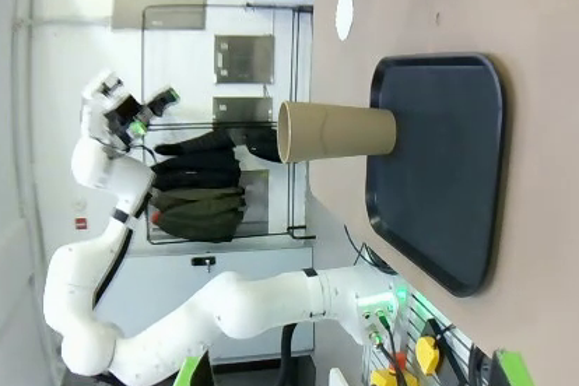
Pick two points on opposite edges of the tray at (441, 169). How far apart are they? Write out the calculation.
Real span ≈ 26.5 cm
Edge pixels: (430, 277), (441, 55)
Span in the image = √((441 − 430)² + (277 − 55)²) = 222 px
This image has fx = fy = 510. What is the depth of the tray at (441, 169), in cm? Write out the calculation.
Depth = focal length × real span / span in the image = 510 × 26.5 / 222 = 60.9 cm
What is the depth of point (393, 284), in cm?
105.7
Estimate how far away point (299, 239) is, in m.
4.597
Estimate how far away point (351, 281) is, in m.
1.061
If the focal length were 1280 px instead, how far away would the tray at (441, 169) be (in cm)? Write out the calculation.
Depth = focal length × real span / span in the image = 1280 × 26.5 / 222 = 152.8 cm
